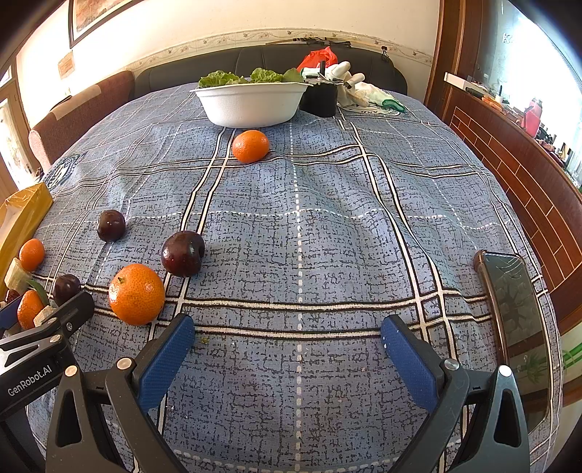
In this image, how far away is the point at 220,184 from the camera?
180mm

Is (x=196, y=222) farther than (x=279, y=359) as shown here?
Yes

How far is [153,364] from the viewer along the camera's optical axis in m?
0.064

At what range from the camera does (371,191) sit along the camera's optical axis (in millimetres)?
172

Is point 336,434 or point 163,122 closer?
point 336,434

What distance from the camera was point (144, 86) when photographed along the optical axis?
0.995 meters

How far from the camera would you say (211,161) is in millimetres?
205

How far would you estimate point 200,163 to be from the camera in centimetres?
20.4

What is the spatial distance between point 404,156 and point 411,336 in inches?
7.98

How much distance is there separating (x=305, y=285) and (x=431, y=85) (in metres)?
1.593

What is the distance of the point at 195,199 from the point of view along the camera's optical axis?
0.167 metres

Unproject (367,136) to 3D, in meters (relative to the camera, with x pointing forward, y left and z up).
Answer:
(0.229, -0.095, 0.135)

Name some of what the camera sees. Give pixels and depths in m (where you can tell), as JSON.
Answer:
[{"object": "phone", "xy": [516, 327]}, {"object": "plum", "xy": [181, 253], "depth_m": 0.118}]

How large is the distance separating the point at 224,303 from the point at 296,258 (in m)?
0.050

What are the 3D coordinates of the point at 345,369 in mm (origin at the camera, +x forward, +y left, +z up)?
(96, -28, -58)

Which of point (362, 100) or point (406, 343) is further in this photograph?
point (362, 100)

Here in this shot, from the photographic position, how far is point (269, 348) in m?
0.104

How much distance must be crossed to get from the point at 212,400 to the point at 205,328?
4.0 cm
